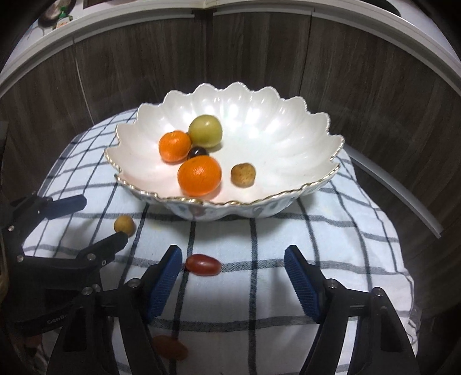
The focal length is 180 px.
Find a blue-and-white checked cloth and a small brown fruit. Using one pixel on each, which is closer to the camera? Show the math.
Blue-and-white checked cloth: pixel (346, 245), depth ≈ 15.5 cm
Small brown fruit: pixel (243, 174), depth ≈ 18.8 cm
Depths: 15.5 < 18.8
Answer: blue-and-white checked cloth
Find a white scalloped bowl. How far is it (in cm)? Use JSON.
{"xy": [274, 121], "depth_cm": 27.2}
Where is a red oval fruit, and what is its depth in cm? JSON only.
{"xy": [203, 264], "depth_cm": 13.8}
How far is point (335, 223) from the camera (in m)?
0.17
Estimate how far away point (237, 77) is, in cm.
48.5
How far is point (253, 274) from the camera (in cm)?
14.5
